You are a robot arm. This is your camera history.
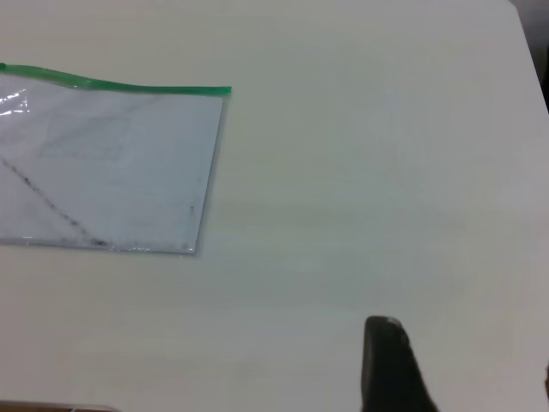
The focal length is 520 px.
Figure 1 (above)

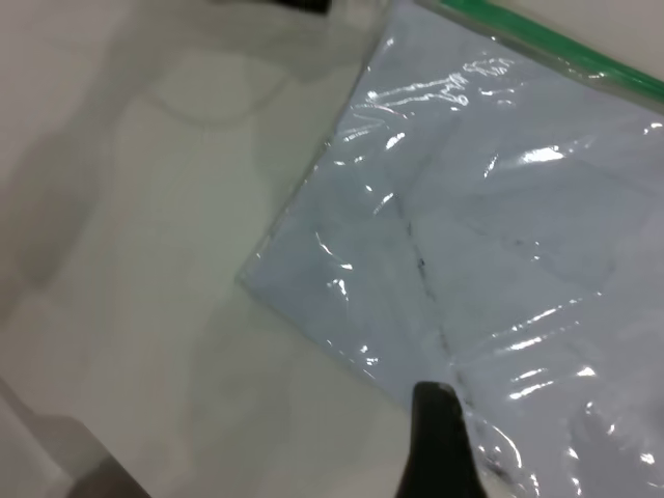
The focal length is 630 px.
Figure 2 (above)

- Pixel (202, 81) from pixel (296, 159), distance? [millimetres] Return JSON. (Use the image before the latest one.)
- {"estimate_mm": 166}
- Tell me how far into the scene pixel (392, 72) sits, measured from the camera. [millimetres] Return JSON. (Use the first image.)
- {"estimate_mm": 648}
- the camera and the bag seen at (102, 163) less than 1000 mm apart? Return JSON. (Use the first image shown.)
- {"estimate": true}
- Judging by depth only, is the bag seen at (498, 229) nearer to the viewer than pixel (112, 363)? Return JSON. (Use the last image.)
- {"estimate": true}
